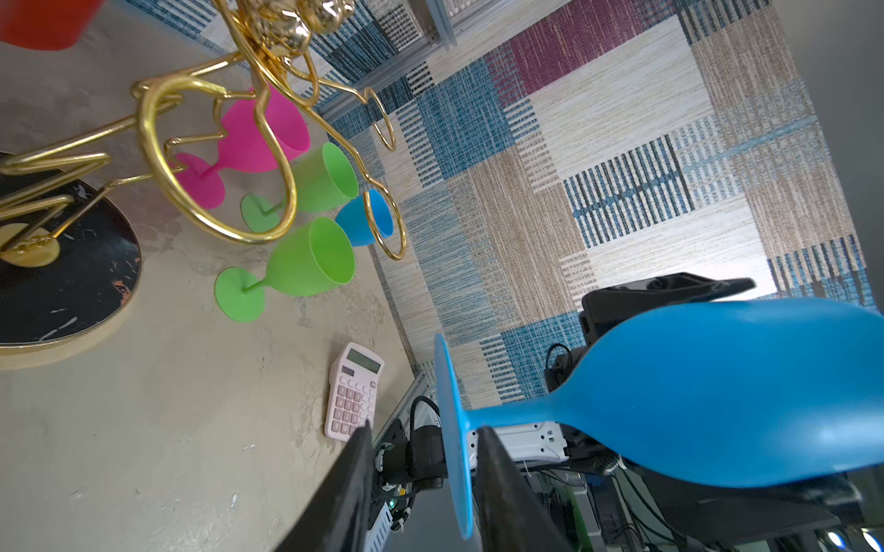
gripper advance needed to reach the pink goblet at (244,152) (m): 0.326
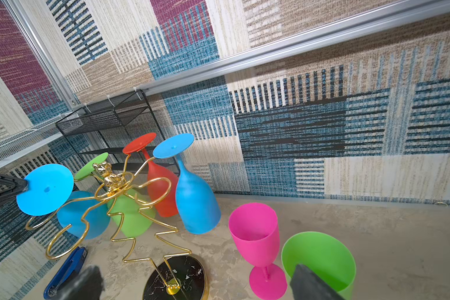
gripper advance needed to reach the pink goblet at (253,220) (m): 0.234
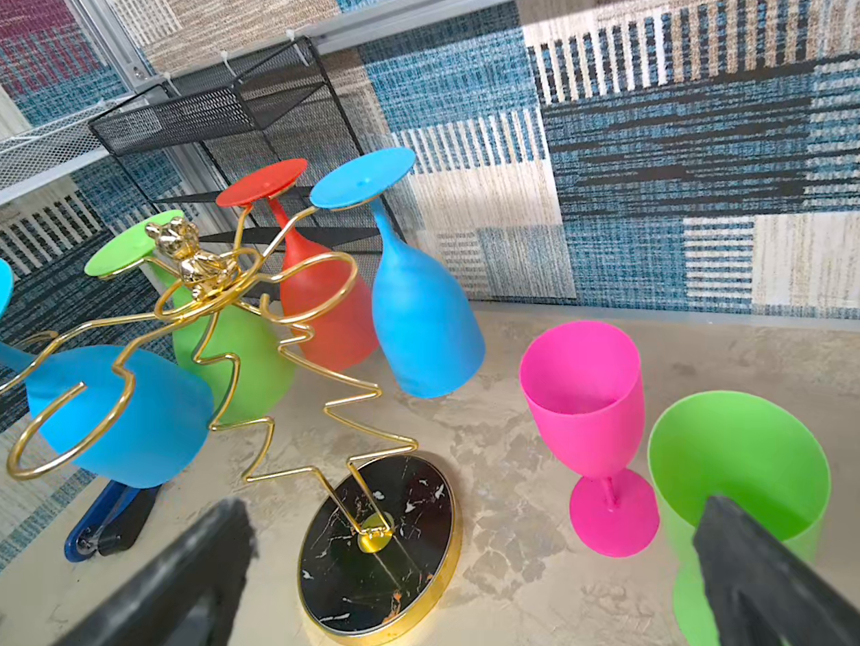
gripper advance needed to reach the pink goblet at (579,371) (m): 0.228
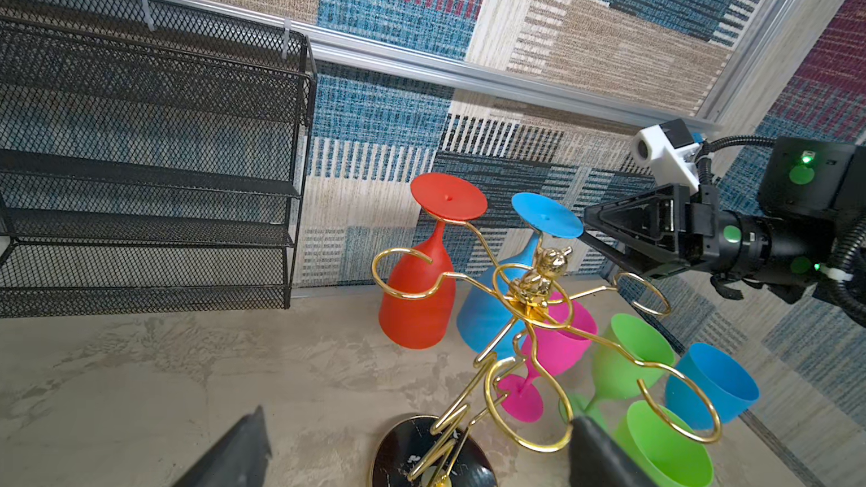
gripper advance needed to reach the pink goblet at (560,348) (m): 0.298
